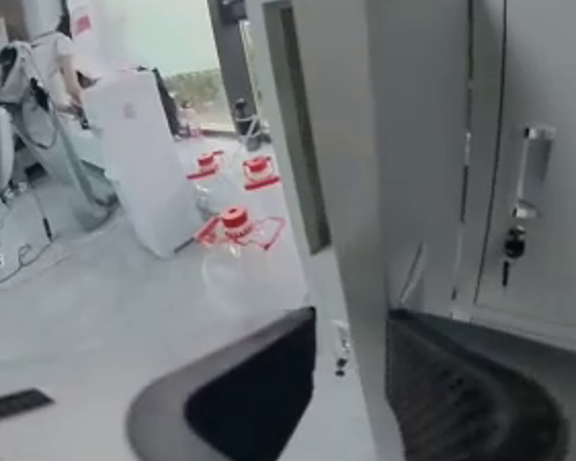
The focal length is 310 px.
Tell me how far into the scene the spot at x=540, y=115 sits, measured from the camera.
The spot at x=540, y=115 sits about 20.8 cm away.
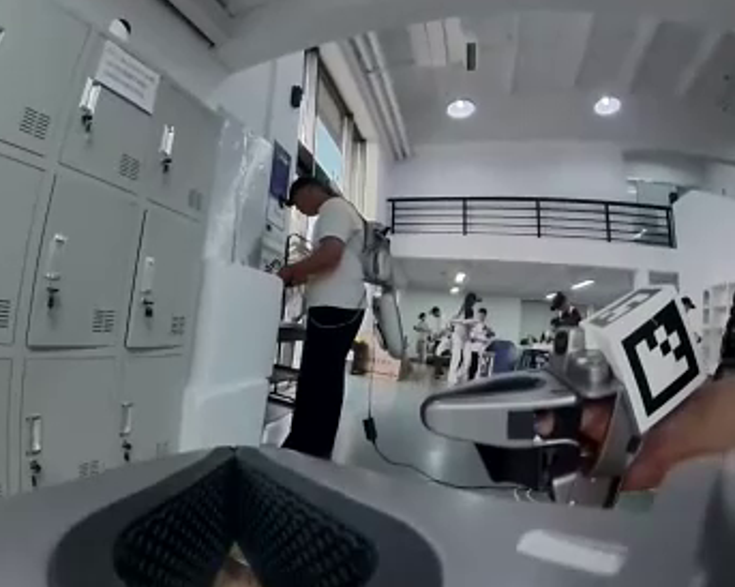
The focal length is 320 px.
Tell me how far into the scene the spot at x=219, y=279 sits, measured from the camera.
The spot at x=219, y=279 sits about 106.7 cm away.
